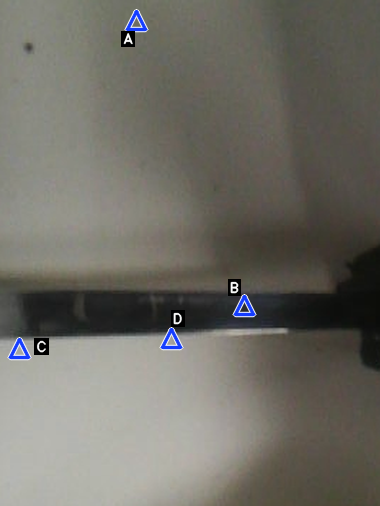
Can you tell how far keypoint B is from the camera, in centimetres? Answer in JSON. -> {"answer_cm": 11.9}
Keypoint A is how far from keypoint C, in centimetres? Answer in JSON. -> {"answer_cm": 5.6}
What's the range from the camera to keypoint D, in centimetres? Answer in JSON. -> {"answer_cm": 11.9}
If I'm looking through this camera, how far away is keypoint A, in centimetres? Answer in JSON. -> {"answer_cm": 11.9}
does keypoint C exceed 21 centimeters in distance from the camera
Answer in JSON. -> {"answer": false}
